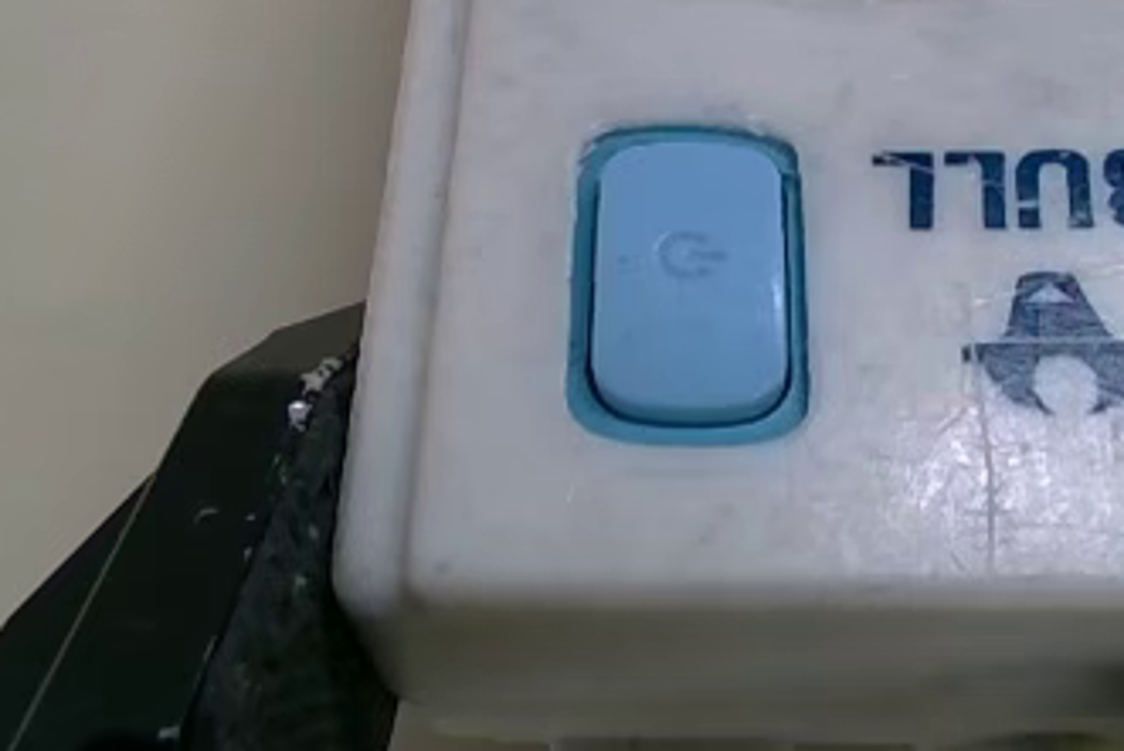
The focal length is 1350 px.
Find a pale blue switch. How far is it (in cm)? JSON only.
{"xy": [691, 287], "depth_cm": 7.5}
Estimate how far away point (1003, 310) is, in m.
0.075
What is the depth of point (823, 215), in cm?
7.8
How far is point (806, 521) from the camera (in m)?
0.069
